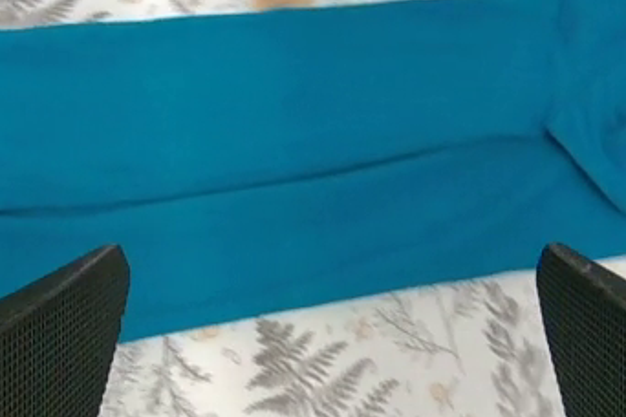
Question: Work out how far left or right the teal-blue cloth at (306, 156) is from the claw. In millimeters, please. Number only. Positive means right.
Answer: -19

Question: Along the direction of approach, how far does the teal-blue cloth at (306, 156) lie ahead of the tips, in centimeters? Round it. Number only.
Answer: 21

